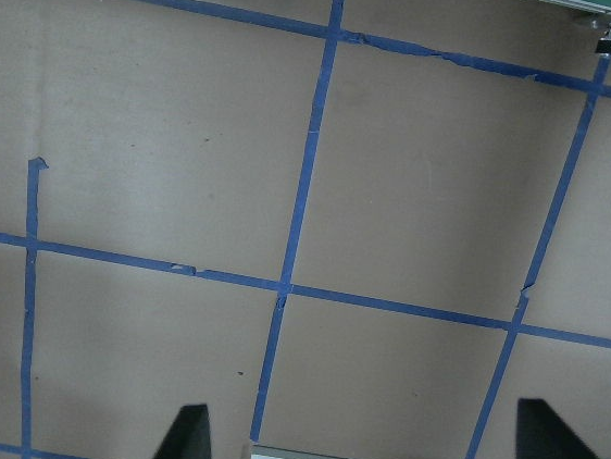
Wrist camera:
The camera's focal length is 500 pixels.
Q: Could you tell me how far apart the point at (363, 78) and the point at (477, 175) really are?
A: 139 millimeters.
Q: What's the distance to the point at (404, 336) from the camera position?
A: 514 millimeters.
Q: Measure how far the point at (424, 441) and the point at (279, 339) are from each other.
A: 201 millimeters.
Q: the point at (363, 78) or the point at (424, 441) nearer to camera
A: The point at (363, 78).
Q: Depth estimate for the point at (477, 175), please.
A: 463 millimeters.
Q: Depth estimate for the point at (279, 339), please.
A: 519 millimeters.
